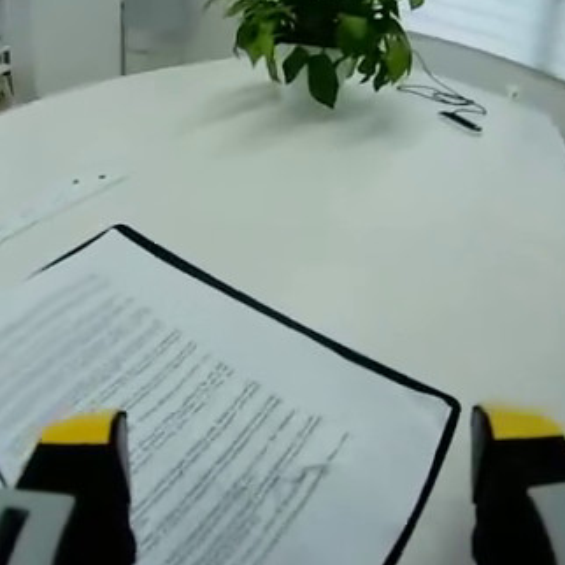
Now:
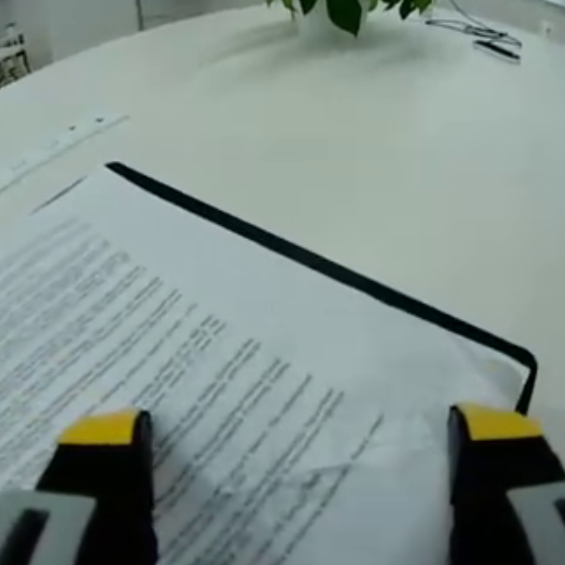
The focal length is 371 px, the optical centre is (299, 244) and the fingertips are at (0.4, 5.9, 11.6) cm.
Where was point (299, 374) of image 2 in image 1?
[288, 406]
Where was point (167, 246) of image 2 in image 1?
[179, 305]
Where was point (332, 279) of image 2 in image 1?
[310, 340]
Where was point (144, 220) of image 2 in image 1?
[156, 281]
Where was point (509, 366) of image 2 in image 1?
[441, 407]
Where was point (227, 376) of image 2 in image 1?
[237, 406]
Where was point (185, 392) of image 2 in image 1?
[205, 417]
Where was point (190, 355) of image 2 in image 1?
[208, 391]
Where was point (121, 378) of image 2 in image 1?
[153, 405]
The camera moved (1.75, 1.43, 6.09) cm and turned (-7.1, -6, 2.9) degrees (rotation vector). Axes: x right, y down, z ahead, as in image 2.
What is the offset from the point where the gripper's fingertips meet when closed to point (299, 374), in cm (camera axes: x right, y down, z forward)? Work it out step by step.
Match in image 1: (288, 406)
Lens distortion: small
Corrected for the turn = (288, 406) rotated by (7.1, 6, -2.9) degrees = (333, 354)
Disparity in x = 333 - 299 = 34 px
Pixels from centre = 333 - 299 = 34 px
Depth = (focal length * move right - pixels from centre * move ahead) / disparity = (371 * 1.75 - 34 * 6.09) / 34 = (649.25 - 207.06) / 34 = 442.19 / 34 = 13.0 cm
Right of the camera ~ 0.0 cm
Down from the camera ~ 4.8 cm
Offset = (right, down, depth) - fingertips = (0.0, 4.8, 13.0) - (0.4, 5.9, 11.6) = (-0.4, -1.1, 1.4) cm
If I closed now, would that point be between the fingertips? maybe
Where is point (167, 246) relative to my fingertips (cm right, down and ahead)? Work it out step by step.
Match in image 1: (179, 305)
Lens distortion: small
Corrected for the turn = (179, 305) rotated by (7.1, 6, -2.9) degrees = (224, 262)
Disparity in x = 224 - 167 = 57 px
Pixels from centre = 224 - 299 = -75 px
Depth = (focal length * move right - pixels from centre * move ahead) / disparity = (371 * 1.75 - (-75) * 6.09) / 57 = (649.25 - (-456.75)) / 57 = 1106 / 57 = 19.4 cm
Right of the camera ~ -7.3 cm
Down from the camera ~ 0.1 cm
Offset = (right, down, depth) - fingertips = (-7.3, 0.1, 19.4) - (0.4, 5.9, 11.6) = (-7.7, -5.8, 7.8) cm
If I closed now, would that point be between the fingertips? no
